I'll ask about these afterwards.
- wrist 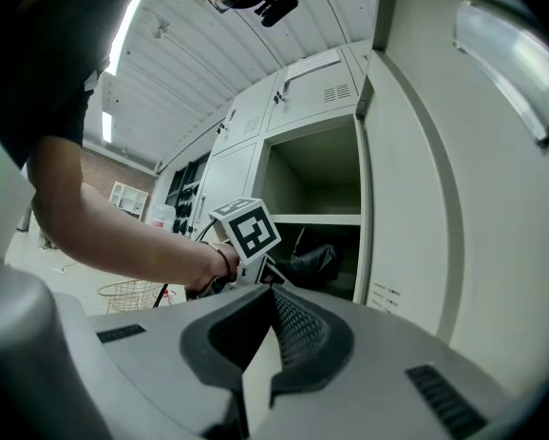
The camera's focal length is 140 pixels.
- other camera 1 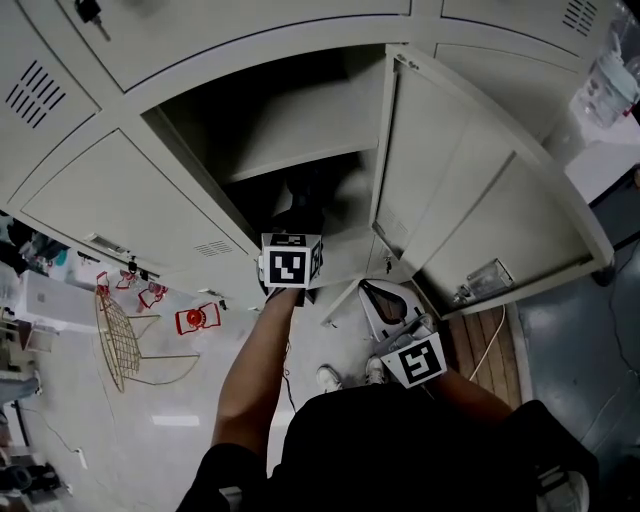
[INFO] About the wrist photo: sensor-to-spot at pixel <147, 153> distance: 2.90 metres
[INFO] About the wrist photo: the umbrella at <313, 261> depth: 0.26 metres
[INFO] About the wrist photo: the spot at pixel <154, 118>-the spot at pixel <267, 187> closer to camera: the spot at pixel <267, 187>
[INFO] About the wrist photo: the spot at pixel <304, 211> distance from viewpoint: 0.68 metres
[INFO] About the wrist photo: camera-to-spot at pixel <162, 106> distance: 1.60 metres
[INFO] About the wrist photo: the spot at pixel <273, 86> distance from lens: 0.45 metres
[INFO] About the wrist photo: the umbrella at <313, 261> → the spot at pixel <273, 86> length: 0.65 metres
